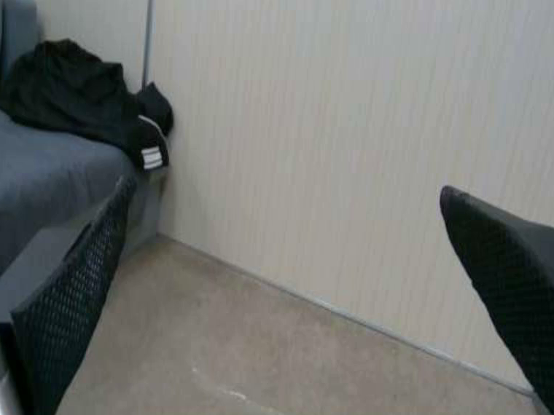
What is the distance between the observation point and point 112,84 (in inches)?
45.07

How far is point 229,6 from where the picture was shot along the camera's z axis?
3.629 ft

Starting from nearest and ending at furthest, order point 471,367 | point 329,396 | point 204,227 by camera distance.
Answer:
point 329,396
point 471,367
point 204,227

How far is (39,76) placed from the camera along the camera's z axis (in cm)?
109.2

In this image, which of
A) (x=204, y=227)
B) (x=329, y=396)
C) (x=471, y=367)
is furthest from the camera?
(x=204, y=227)

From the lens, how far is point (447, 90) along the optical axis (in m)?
0.96

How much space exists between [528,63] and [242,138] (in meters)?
0.79

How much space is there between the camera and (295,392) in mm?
830

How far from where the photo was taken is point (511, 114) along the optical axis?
3.046 feet

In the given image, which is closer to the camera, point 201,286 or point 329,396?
point 329,396

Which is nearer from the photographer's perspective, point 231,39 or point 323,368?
point 323,368

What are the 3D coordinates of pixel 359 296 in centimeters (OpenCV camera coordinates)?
(25.2, 20.8, 111.6)

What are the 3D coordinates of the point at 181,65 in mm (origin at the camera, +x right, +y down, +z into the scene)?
(-319, -358, 1182)

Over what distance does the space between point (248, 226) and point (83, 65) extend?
26.72 inches

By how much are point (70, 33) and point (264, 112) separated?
79.0 cm

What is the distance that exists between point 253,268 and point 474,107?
0.74 m

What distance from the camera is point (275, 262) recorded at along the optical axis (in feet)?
3.90

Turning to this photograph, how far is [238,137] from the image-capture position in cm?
116.5

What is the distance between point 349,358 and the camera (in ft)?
3.19

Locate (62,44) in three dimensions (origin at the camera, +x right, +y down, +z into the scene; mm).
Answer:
(-735, -420, 1181)

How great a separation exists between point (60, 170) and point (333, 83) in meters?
0.74

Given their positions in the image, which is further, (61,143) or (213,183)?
(213,183)

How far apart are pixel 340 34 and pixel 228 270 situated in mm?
667
